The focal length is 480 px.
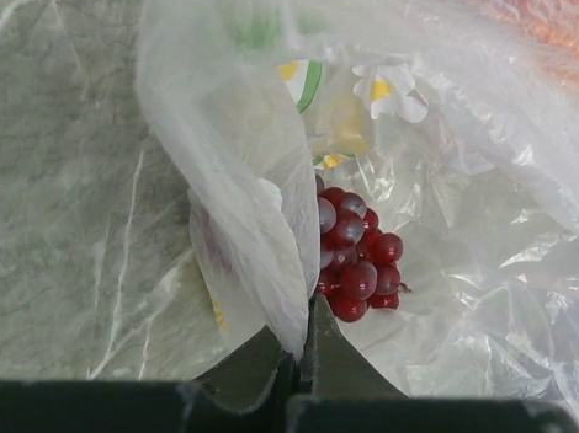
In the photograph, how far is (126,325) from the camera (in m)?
0.27

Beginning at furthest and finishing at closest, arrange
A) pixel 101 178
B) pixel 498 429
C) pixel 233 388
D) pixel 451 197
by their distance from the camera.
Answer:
pixel 451 197 → pixel 101 178 → pixel 233 388 → pixel 498 429

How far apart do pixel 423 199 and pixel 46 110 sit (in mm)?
236

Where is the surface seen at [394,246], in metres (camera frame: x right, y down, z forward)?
(0.066, 0.019, 0.299)

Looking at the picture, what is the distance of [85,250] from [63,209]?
2.3cm

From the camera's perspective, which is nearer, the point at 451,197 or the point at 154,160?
the point at 154,160

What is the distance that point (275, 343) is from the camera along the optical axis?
0.10m

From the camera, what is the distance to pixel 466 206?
1.103ft

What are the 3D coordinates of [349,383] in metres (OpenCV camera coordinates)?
(0.010, 0.028, 0.079)

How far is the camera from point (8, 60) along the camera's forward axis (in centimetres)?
20.7

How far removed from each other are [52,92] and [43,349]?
12.3 centimetres

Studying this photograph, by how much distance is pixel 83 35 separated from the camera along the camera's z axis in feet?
0.72

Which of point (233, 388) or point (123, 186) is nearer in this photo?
point (233, 388)

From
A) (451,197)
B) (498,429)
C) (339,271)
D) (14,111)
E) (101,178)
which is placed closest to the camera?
(498,429)

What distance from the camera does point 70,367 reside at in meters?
0.25

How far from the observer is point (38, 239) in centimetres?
22.9

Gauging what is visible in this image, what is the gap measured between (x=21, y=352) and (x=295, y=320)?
182 mm

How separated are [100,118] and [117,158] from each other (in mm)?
20

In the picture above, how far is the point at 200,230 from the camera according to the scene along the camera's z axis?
270mm

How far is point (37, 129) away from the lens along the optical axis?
0.22 meters

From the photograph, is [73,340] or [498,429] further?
[73,340]

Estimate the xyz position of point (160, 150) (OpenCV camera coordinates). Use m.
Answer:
(-0.065, -0.033, 0.254)

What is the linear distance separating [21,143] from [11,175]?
0.01 metres
